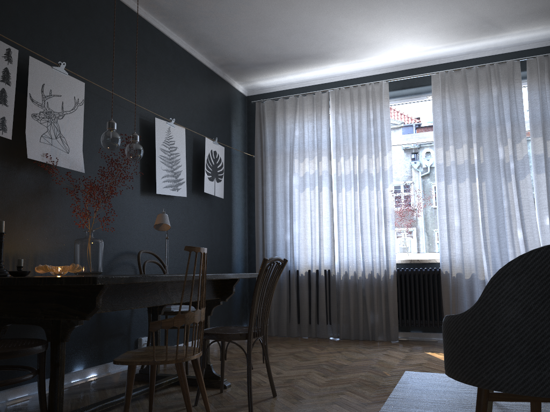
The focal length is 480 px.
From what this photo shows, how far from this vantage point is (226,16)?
4.26 metres

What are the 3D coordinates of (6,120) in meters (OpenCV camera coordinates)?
(-1.55, -0.54, 2.74)

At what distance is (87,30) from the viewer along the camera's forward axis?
3.52 meters

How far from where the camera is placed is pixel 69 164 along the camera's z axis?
3129 mm

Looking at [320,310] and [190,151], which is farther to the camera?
[320,310]

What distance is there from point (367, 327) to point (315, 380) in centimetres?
192

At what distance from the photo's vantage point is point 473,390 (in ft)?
9.38

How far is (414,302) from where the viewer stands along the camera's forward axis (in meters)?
4.87

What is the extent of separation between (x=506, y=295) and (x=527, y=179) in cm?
358

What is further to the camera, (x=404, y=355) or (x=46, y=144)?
(x=404, y=355)

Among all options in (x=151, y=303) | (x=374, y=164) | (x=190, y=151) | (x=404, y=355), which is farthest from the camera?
(x=374, y=164)

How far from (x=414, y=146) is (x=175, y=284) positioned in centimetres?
367

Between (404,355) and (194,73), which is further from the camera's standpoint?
(194,73)

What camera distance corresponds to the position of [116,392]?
294 centimetres

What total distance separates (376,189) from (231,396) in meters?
2.93

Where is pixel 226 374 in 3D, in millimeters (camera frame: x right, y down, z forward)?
(-345, 1158, 3420)

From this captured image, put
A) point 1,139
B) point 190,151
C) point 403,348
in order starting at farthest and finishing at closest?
point 190,151
point 403,348
point 1,139

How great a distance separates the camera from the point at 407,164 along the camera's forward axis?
540cm

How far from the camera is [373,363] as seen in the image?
374cm

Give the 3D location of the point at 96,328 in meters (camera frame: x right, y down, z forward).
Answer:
(-1.29, 0.83, 3.43)

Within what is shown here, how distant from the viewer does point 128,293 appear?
227 centimetres

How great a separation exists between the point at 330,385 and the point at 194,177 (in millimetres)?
2560

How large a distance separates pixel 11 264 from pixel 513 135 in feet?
14.4
